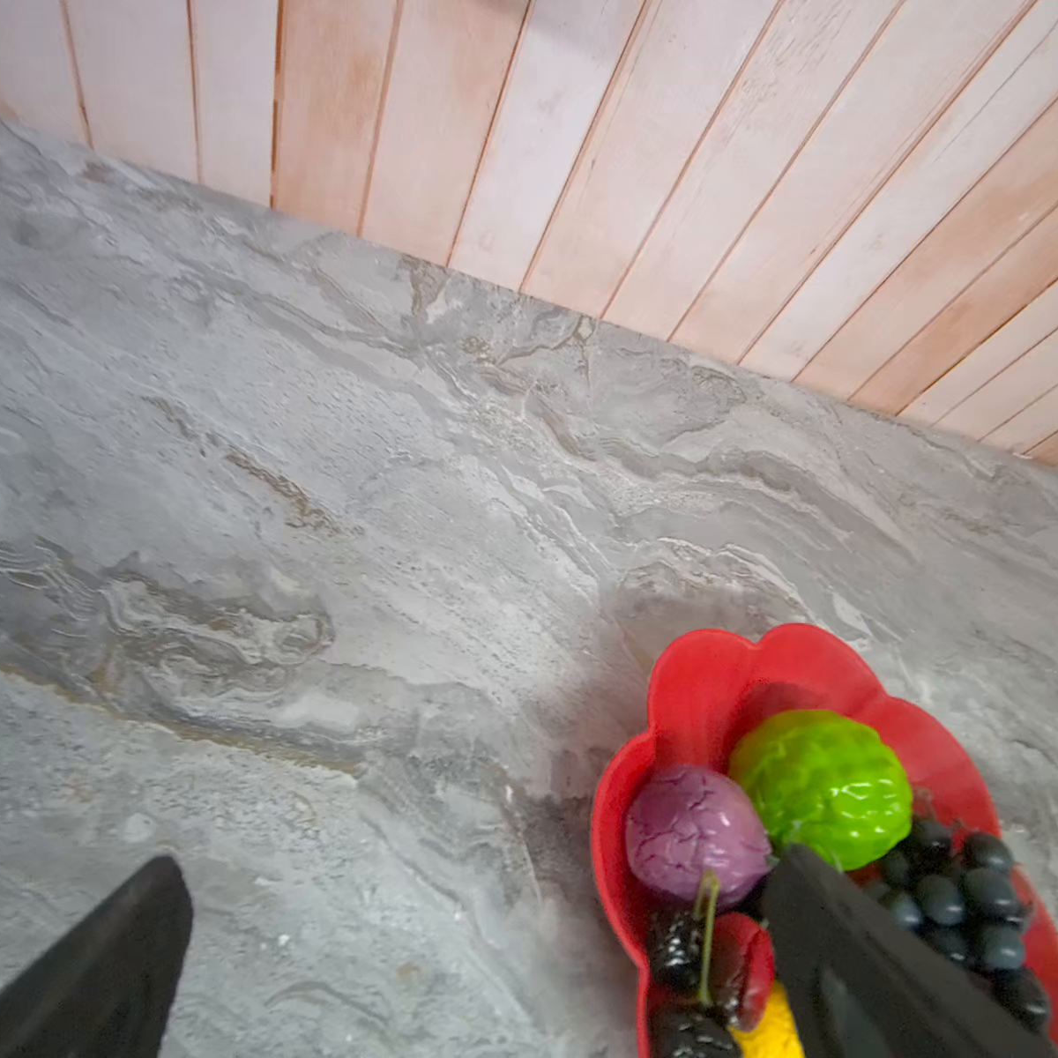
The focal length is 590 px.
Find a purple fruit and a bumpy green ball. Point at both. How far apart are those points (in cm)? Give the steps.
Purple fruit: pixel (691, 824), depth ≈ 24.9 cm
Bumpy green ball: pixel (821, 777), depth ≈ 27.7 cm
Offset in the image plane ≈ 7.1 cm
Depth offset = 27.7 - 24.9 = 2.8 cm
Straight-line distance = √(offset in the image plane² + depth offset²) = √(7.1² + 2.8²) = 7.6 cm
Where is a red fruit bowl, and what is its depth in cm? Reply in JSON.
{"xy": [726, 681], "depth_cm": 32.1}
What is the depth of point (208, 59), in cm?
37.2
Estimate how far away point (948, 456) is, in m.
0.577
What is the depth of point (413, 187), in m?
0.434
